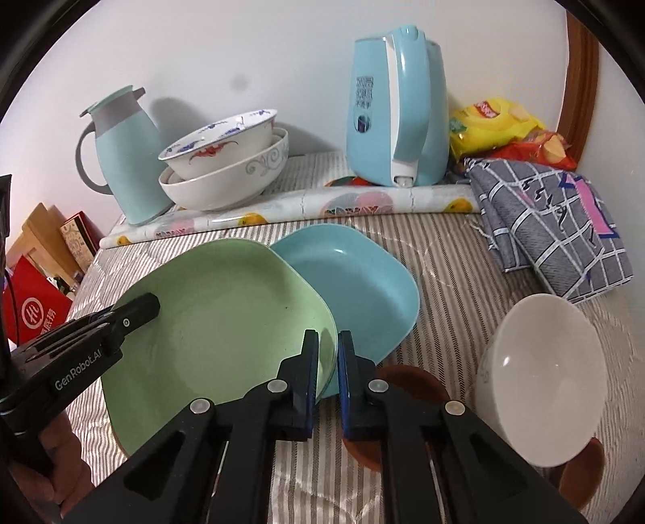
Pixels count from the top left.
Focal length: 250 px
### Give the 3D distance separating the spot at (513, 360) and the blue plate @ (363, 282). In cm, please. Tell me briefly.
Roughly 15.5 centimeters.

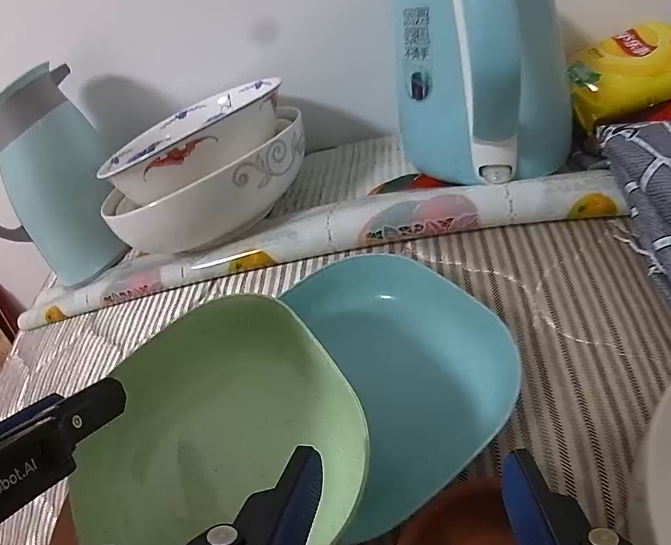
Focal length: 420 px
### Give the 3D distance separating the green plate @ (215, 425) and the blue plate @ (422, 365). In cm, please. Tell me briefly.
Roughly 11.0 centimeters.

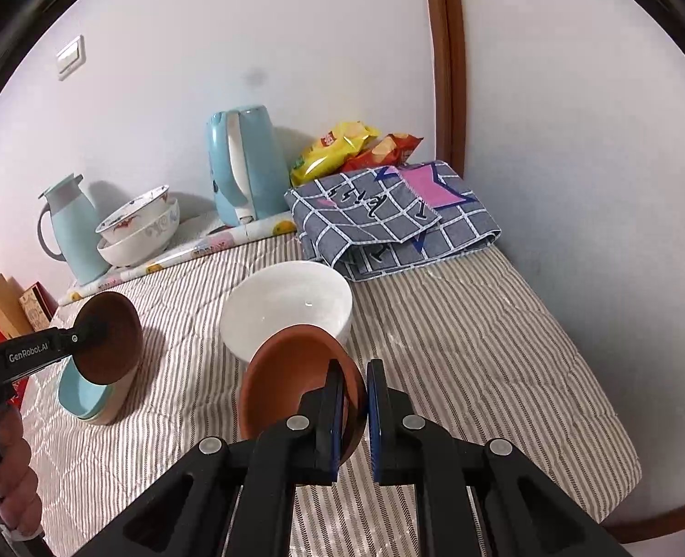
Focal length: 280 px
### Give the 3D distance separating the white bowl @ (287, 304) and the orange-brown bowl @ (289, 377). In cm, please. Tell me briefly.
Roughly 17.1 centimeters.

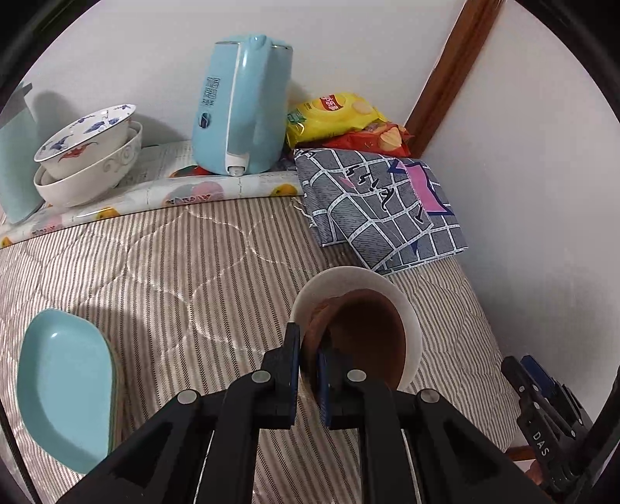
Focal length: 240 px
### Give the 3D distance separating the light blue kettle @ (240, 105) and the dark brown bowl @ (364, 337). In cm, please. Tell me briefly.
Roughly 23.4 centimeters.

